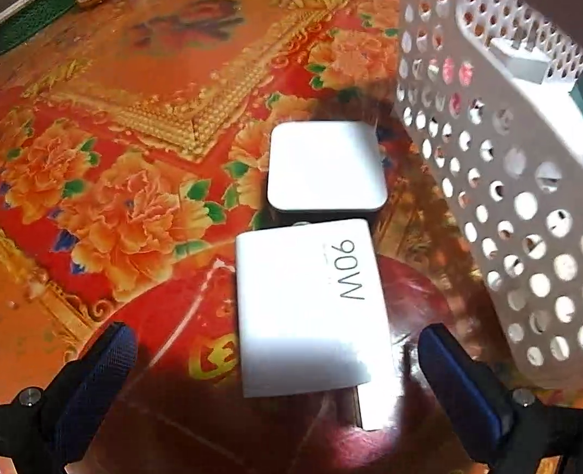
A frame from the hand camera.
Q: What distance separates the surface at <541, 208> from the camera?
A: 7.9 centimeters
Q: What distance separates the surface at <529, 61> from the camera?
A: 14.1 centimeters
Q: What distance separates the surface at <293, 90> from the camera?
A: 20.9 centimeters
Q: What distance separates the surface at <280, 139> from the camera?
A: 14.0 centimeters
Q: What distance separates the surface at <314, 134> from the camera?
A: 14.0 centimeters
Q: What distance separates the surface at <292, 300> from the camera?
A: 10.7 centimeters
